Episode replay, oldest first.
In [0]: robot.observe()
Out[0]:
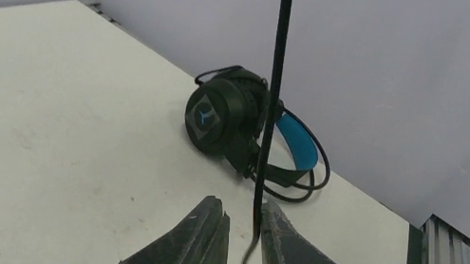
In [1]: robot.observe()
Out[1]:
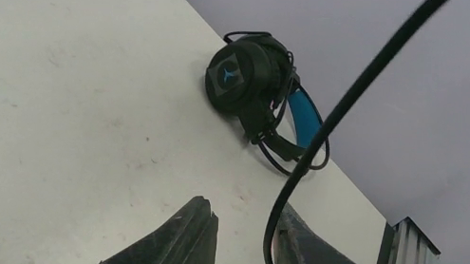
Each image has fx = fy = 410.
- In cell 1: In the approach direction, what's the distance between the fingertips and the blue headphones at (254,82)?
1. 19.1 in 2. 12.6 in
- 2
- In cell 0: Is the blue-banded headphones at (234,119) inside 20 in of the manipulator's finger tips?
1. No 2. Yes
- 2
